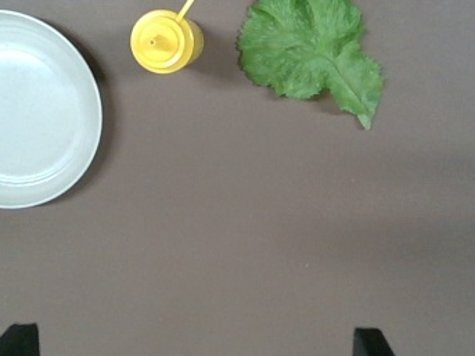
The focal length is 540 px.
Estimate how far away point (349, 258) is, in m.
0.582
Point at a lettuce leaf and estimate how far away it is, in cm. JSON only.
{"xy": [302, 32], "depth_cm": 52.5}
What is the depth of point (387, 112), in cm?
55.3
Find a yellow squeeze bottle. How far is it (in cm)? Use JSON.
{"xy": [166, 39], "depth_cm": 39.0}
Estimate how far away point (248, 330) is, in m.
0.599
